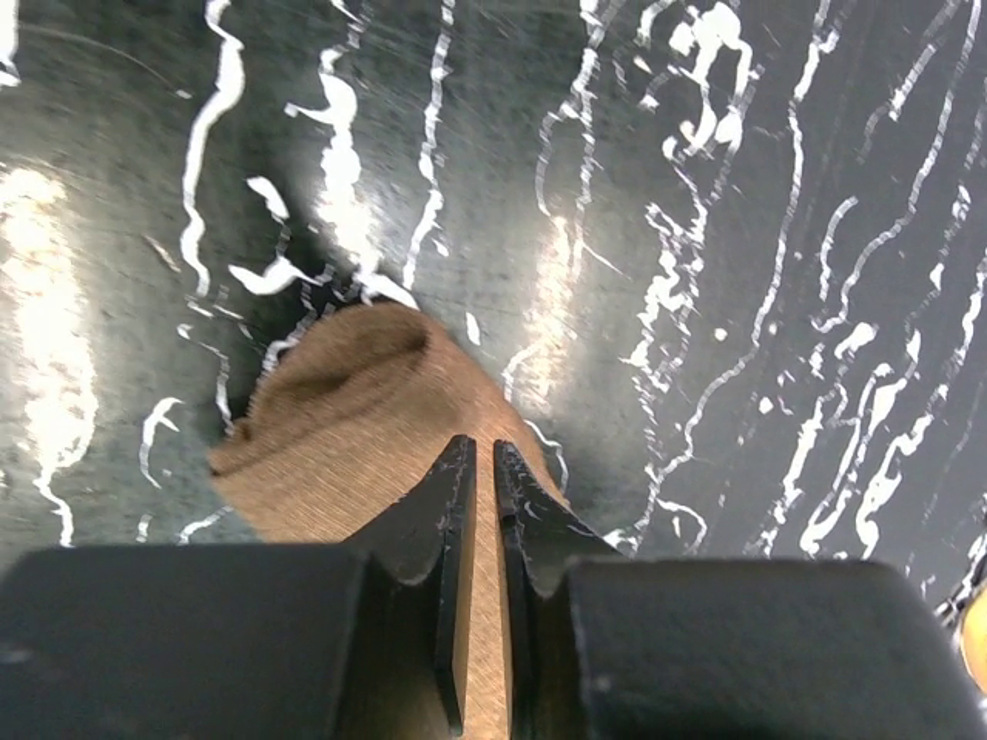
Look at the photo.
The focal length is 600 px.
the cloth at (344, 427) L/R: Left
